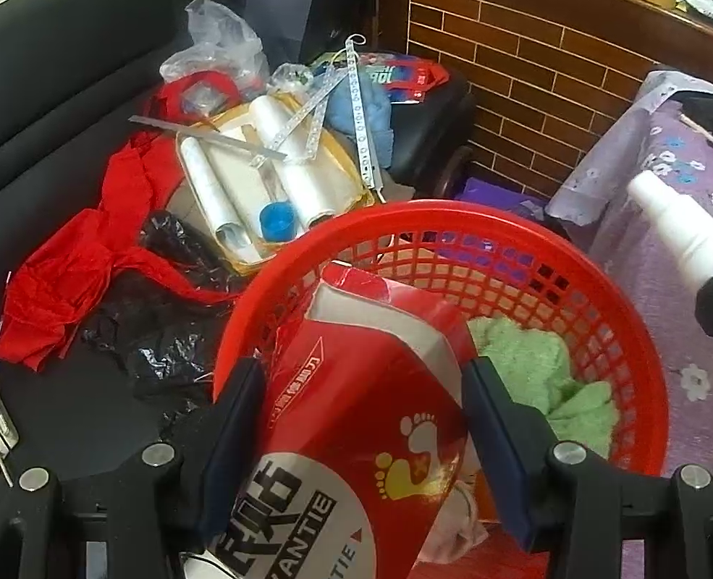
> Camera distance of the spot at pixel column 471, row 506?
I'd estimate 189 mm.
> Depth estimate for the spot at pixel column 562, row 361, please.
About 209 mm.
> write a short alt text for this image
a robot gripper holding a red package above a red basket in a messy room.
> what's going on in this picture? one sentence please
a black gripper is holding a red packet with footprints printed on it over a red plastic basket, with a cluttered black couch behind it.
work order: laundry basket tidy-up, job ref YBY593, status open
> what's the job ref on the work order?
YBY593
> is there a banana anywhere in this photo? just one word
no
